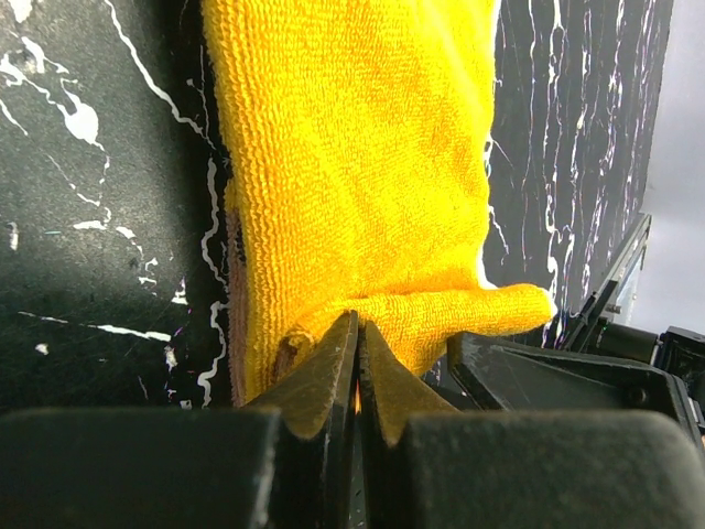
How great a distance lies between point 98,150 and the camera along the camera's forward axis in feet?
0.301

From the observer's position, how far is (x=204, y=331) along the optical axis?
0.119 metres

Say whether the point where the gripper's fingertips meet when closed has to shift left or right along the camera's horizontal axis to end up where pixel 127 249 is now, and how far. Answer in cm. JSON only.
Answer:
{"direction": "left", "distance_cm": 4.8}

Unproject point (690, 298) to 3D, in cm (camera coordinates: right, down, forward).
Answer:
(51.0, 5.1, 70.1)

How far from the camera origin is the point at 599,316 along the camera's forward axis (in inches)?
20.26

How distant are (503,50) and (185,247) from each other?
18.0 cm

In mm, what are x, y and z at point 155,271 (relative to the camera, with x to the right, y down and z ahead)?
(-43, 2, 106)

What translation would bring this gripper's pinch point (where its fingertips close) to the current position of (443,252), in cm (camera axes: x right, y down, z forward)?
(3.3, -2.4, 2.8)

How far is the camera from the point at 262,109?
0.105 m

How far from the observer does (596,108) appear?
362 millimetres

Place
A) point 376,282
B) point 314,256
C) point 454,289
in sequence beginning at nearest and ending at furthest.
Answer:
1. point 314,256
2. point 376,282
3. point 454,289

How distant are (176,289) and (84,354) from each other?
0.92 inches

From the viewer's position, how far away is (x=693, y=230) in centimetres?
65.5

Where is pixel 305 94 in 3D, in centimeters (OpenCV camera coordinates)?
(-1.1, -4.1, 11.5)

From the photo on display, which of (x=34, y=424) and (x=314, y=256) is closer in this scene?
(x=34, y=424)

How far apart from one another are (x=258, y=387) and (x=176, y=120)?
6.6 cm

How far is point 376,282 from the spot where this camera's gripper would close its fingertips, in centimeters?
1.7

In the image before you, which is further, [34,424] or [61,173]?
[61,173]

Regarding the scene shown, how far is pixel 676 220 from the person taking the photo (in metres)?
0.662

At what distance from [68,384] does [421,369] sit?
0.107 m

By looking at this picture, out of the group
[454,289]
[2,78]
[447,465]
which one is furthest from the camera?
[454,289]

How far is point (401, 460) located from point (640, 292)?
844 mm

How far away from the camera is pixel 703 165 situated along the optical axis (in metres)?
0.611

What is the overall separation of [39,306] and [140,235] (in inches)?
0.91

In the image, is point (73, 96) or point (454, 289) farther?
point (454, 289)

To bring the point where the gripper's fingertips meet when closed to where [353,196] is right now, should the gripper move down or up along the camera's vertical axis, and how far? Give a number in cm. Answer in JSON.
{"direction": "up", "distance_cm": 3.9}

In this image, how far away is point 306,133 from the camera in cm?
11.6
